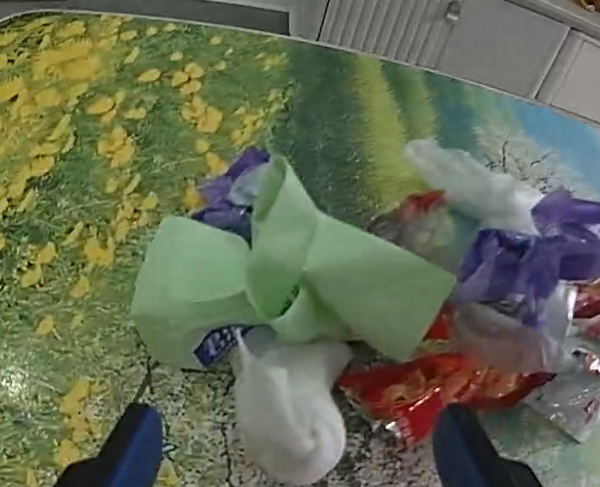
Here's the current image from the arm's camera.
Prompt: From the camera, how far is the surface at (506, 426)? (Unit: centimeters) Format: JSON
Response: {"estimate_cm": 19.0}

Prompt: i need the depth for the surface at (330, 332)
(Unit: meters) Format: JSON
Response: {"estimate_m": 0.172}

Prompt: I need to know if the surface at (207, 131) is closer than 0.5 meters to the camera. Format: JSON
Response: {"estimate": true}

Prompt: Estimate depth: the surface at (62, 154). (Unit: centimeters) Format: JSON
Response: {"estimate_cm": 24.4}

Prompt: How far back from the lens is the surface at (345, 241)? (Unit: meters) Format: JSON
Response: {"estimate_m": 0.158}

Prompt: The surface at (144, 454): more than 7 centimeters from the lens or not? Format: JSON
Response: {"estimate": true}

